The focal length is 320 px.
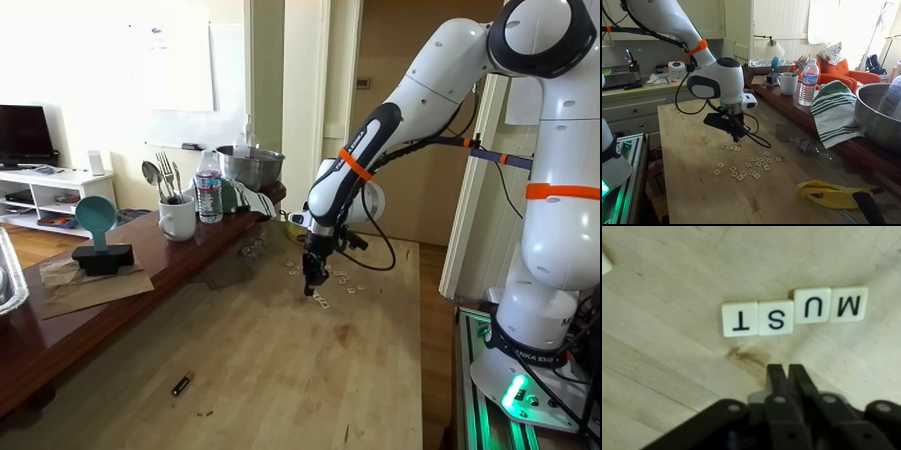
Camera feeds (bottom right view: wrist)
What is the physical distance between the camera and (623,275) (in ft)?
0.512

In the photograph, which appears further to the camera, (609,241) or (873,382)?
(873,382)

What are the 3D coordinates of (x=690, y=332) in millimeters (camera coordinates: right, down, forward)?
(-33, -3, 175)

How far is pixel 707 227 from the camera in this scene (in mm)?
151

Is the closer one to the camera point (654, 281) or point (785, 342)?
point (654, 281)

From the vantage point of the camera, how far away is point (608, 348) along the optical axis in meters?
0.174

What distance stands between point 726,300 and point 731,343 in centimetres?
2.6

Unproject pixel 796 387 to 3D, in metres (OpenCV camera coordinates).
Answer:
(0.021, 0.024, 0.157)

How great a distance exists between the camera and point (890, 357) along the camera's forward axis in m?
0.199

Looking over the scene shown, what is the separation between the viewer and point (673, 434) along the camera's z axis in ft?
0.333

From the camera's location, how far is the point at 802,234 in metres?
0.158

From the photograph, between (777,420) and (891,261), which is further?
(891,261)

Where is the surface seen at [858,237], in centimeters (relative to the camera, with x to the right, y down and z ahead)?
(5.0, -4.8, 16.2)

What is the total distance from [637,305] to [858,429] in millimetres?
120

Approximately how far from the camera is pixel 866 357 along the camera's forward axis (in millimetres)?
196

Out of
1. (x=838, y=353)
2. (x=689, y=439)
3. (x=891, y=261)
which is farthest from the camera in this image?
(x=838, y=353)

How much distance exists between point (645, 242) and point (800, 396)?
0.102 metres

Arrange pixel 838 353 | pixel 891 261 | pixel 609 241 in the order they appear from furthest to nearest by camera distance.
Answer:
1. pixel 838 353
2. pixel 891 261
3. pixel 609 241

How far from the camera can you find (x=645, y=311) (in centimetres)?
16.6

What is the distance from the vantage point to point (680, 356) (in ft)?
0.596

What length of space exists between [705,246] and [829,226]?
0.191 ft

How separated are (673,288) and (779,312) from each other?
56 mm

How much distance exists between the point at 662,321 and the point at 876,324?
0.117 metres
